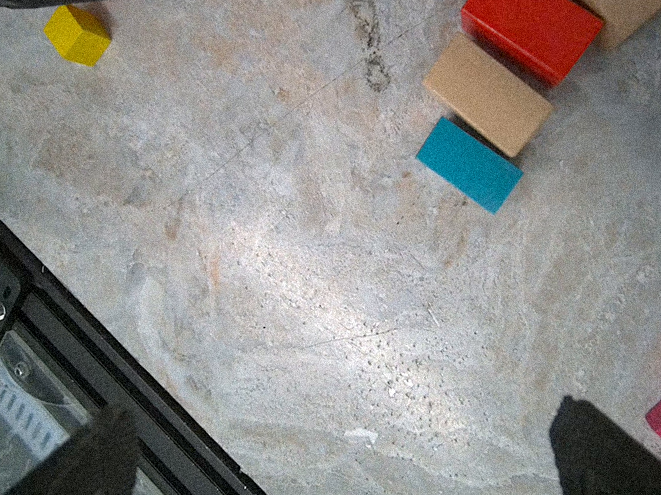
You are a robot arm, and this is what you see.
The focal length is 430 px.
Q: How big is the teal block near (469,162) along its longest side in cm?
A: 5.0 centimetres.
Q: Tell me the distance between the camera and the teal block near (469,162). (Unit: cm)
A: 22.4 centimetres.
